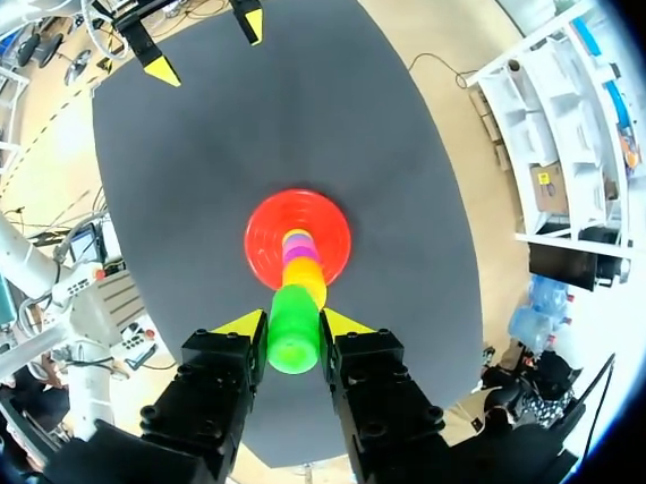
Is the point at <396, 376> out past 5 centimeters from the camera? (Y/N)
Y.
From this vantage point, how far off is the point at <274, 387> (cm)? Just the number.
42.8
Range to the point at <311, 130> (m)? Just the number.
0.369
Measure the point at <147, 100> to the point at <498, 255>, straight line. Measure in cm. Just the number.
182.6
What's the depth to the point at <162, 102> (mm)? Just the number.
321
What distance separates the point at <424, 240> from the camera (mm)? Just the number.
421
